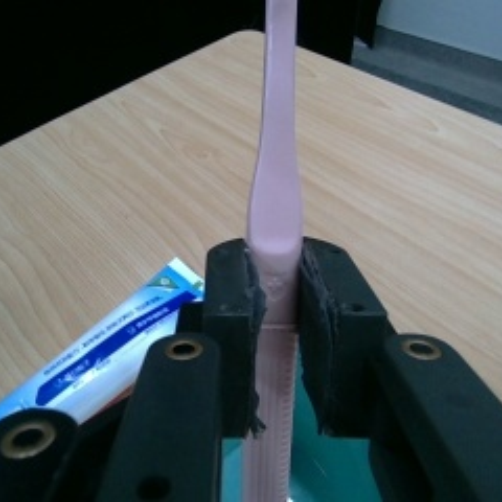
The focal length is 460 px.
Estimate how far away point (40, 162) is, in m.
0.42
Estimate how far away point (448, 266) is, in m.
0.30
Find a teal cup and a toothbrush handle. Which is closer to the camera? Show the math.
Teal cup: pixel (335, 465), depth ≈ 19.4 cm
Toothbrush handle: pixel (277, 157), depth ≈ 9.6 cm
Depths: 9.6 < 19.4
Closer: toothbrush handle
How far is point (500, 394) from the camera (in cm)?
24.0
